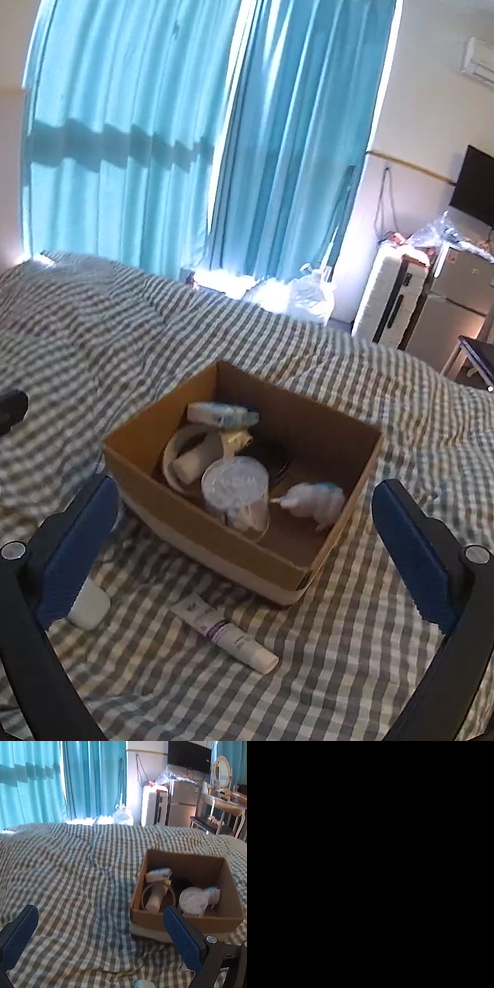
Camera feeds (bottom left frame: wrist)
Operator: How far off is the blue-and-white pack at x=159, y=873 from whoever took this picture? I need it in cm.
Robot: Approx. 33.8cm.
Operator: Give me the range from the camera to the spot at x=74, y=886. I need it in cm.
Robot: Approx. 37.8cm.
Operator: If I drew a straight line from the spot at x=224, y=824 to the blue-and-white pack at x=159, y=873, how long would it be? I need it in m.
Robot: Approx. 1.742m.
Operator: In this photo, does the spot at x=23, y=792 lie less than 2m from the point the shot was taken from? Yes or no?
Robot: Yes.
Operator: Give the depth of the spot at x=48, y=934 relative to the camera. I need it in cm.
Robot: Approx. 23.7cm.
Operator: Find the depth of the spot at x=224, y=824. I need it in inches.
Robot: Approx. 60.8in.
